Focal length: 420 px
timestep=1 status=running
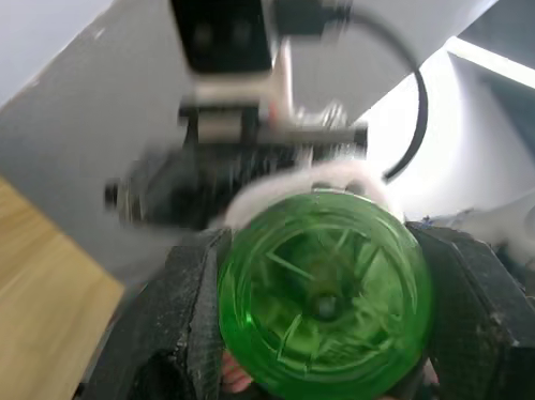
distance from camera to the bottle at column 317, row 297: 85 mm
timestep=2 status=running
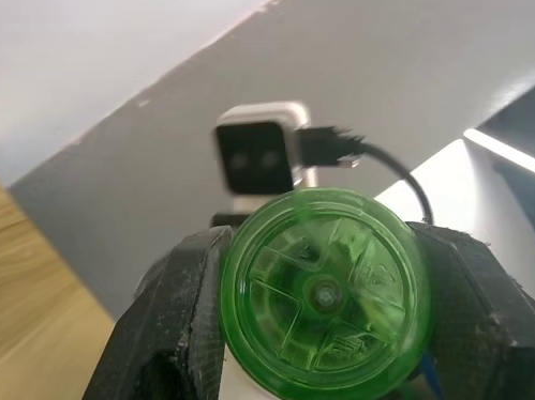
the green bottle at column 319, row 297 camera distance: 83 mm
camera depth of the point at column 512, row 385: 61 mm
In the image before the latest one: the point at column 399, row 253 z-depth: 79 mm
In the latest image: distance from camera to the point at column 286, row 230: 86 mm
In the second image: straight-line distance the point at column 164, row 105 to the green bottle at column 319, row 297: 628 mm
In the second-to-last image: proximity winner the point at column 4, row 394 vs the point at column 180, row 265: the point at column 180, row 265
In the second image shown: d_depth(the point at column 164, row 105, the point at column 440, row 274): 584 mm
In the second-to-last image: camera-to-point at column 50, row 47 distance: 576 mm
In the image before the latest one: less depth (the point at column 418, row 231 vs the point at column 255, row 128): the point at column 418, row 231
